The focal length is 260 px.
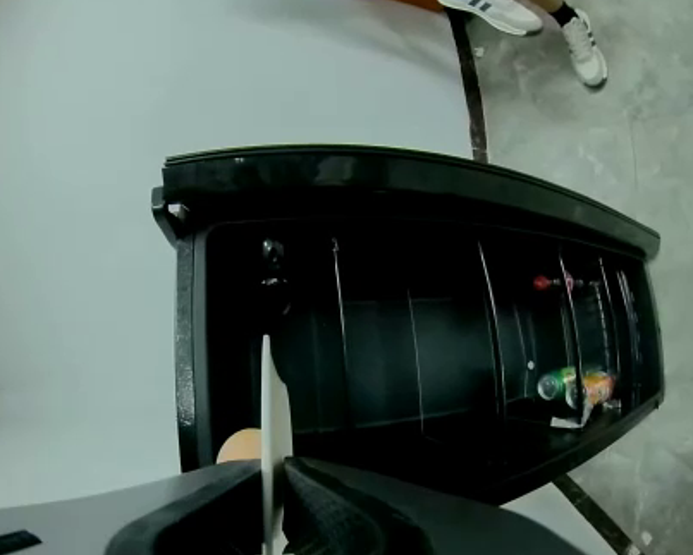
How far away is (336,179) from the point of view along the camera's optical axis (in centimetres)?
26.2

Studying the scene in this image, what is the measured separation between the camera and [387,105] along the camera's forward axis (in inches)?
38.72

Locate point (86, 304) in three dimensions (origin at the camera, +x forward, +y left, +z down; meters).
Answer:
(0.676, 0.966, 0.056)

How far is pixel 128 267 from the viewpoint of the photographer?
2.401 feet

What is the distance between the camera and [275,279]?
12.53 inches

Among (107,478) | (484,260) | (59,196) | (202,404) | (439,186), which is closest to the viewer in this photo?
(202,404)

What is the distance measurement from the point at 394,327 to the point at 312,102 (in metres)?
0.84

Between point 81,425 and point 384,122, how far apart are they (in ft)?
5.87

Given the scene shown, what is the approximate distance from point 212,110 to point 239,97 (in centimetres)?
11.0

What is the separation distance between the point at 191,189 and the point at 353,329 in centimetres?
42.9

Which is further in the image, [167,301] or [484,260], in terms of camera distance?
[167,301]

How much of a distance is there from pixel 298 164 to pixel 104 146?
1.00 metres

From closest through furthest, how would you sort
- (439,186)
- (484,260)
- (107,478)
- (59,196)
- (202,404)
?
1. (202,404)
2. (439,186)
3. (484,260)
4. (107,478)
5. (59,196)

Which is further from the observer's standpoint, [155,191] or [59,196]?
[59,196]

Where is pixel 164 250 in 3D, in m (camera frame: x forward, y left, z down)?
(0.774, 0.624, -0.123)

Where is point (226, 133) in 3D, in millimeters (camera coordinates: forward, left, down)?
(816, 389, -525)

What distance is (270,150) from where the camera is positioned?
0.24 meters

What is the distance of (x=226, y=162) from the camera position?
0.737 feet

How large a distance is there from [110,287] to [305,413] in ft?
2.81

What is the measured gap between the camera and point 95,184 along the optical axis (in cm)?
67.6

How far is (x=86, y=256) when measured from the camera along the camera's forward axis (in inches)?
26.55

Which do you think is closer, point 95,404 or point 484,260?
point 484,260

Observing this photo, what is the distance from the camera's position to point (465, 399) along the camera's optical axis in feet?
1.98
